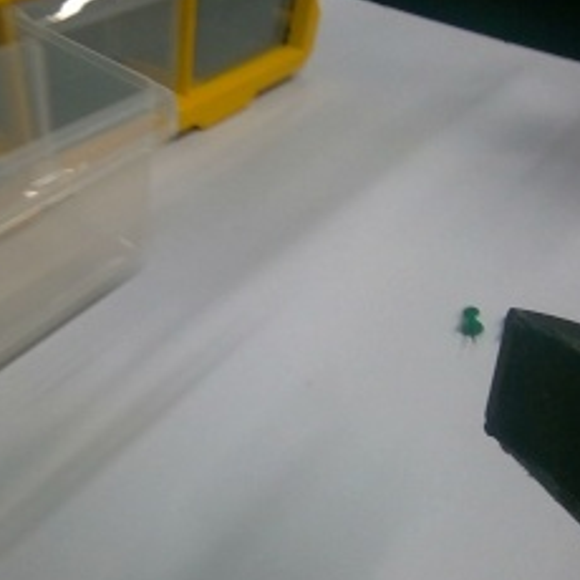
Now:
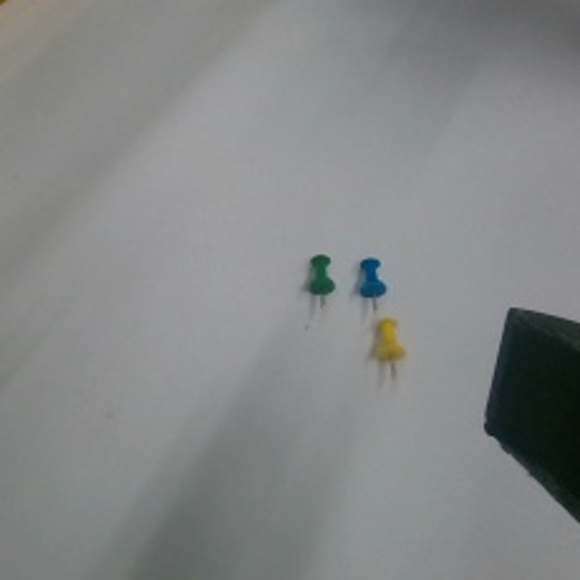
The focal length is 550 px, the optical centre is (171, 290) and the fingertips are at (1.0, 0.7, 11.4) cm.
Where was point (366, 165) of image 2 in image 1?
[507, 252]
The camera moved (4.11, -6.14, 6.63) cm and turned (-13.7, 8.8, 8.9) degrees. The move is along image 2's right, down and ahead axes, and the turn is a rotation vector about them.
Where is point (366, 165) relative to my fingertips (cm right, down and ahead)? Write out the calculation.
Same point in image 1: (507, 252)
Lens distortion: small
Corrected for the turn = (507, 252) rotated by (13.7, -8.8, -8.9) degrees = (395, 78)
Parallax in y = 78 - 165 = -87 px
Pixels from centre = 78 - 290 = -212 px
Depth = (focal length * move down - pixels from centre * move ahead) / parallax = (550 * (-6.14) - (-212) * 6.63) / (-87) = (-3377 - (-1405.56)) / (-87) = -1971.44 / (-87) = 22.7 cm
Right of the camera = (x - centre x) * depth / focal length = (366 - 171) * 22.7 / 550 = 8.0 cm
Down from the camera = (y - centre y) * depth / focal length = (165 - 290) * 22.7 / 550 = -5.2 cm
Offset = (right, down, depth) - fingertips = (8.0, -5.2, 22.7) - (1.0, 0.7, 11.4) = (7.0, -5.9, 11.3) cm
Would closing now pinch that exact spot? no
